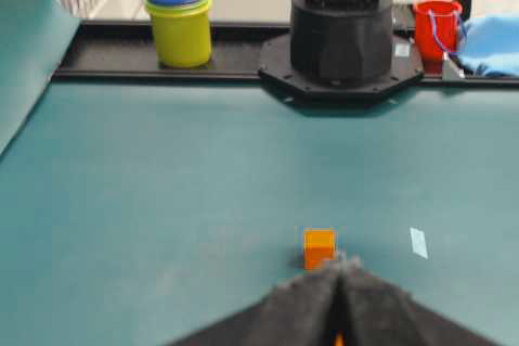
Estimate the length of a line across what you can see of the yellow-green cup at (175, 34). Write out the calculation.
True size ≈ 7.9 cm
Endpoints: (153, 34), (210, 34)
Size in pixels = 210 - 153 = 57 px
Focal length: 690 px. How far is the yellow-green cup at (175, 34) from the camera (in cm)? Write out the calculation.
Distance from the camera = focal length · true size / size in pixels = 690 · 7.9 / 57 = 95.6 cm
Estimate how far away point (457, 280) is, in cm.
58.0
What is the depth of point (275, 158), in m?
0.757
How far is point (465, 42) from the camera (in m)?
1.028
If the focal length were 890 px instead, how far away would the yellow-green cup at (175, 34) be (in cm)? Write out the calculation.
Distance from the camera = focal length · true size / size in pixels = 890 · 7.9 / 57 = 123.4 cm
